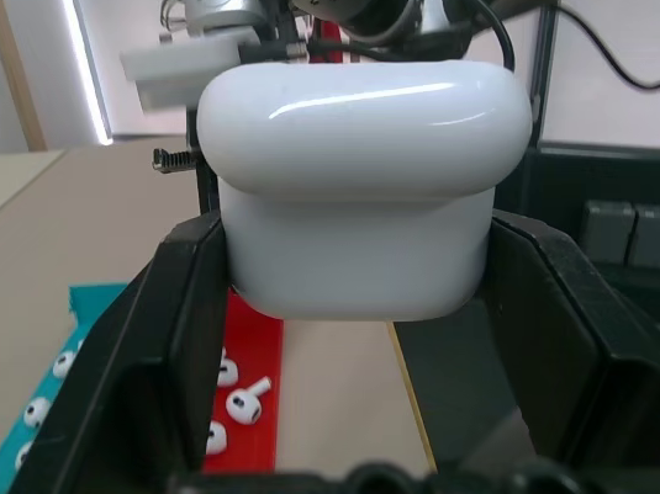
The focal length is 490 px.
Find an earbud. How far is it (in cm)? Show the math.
Location: (243, 404)
Edge pixels: (246, 389), (258, 417)
Size in the image = √((258 − 246)² + (417 − 389)²) = 30 px
Physical size ≈ 1.5 cm
Depth = focal length × physical size ÷ size in the image = 490 × 1.5 ÷ 30 = 24.5 cm
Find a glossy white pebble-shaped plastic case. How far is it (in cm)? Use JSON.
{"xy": [360, 170], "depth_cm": 7.3}
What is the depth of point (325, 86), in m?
0.073
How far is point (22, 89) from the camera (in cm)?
104.1
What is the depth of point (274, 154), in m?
0.073
